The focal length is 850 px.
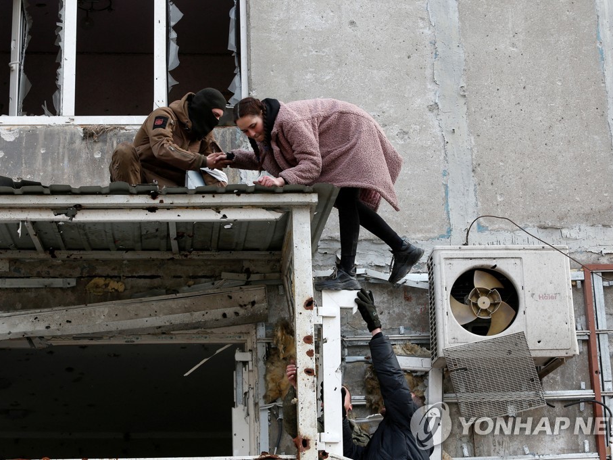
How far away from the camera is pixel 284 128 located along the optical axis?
6.04 meters

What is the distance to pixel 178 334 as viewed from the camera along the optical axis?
284 inches

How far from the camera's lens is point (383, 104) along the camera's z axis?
7724 mm

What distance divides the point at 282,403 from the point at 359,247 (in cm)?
149

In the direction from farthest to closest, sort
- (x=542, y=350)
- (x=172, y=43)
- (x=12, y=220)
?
(x=172, y=43) → (x=542, y=350) → (x=12, y=220)

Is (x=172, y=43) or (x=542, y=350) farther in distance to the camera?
(x=172, y=43)

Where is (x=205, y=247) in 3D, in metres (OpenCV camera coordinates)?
(-0.84, 0.15, 7.02)

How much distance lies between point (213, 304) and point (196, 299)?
140 millimetres

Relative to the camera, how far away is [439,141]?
767 cm

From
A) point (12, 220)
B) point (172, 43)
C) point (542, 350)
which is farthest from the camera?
point (172, 43)

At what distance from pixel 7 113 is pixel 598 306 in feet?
28.8

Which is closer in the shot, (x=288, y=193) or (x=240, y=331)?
(x=288, y=193)

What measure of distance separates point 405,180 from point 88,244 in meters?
2.79

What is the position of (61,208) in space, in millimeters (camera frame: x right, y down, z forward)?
(-1623, -141, 5627)

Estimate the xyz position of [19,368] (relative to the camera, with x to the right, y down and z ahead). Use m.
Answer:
(-3.41, 1.64, 10.11)

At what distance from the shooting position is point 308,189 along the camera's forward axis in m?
5.64

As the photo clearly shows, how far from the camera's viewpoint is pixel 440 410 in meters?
6.89

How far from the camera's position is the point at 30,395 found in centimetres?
1136

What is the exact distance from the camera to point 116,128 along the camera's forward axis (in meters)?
7.55

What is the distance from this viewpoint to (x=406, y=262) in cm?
682

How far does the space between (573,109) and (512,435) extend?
3.02m

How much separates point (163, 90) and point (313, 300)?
3.04m

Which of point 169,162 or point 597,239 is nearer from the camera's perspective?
point 169,162
